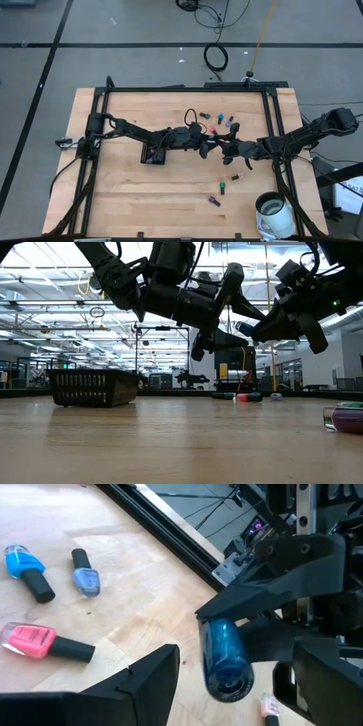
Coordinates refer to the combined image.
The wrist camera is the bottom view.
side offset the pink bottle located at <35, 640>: 146 mm to the left
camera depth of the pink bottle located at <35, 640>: 166 mm
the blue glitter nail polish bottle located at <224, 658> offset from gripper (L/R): 6 mm to the left
